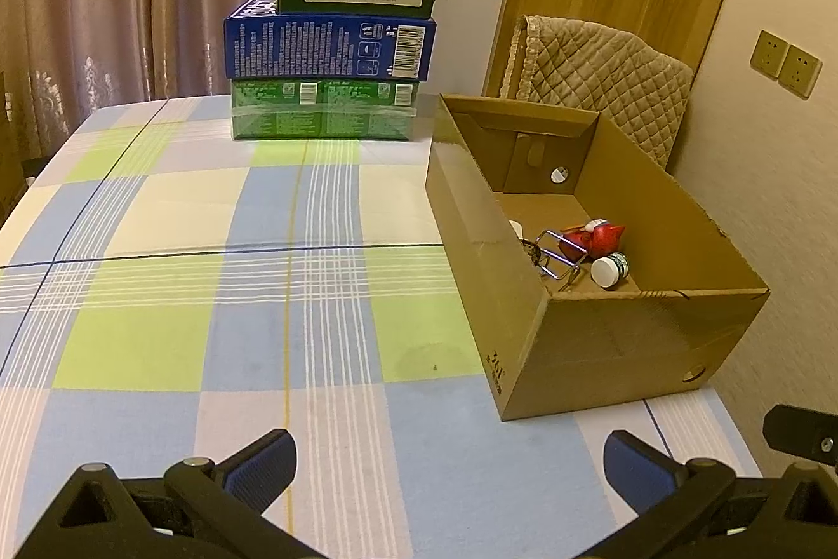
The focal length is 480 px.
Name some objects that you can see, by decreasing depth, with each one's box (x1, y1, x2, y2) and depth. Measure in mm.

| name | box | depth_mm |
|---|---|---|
| beige quilted chair | [500, 16, 693, 167] | 771 |
| wall socket | [750, 30, 790, 79] | 683 |
| wall socket | [778, 45, 822, 99] | 630 |
| green box | [231, 79, 418, 140] | 578 |
| white bottle | [590, 253, 630, 289] | 480 |
| brown cardboard box | [427, 96, 769, 419] | 298 |

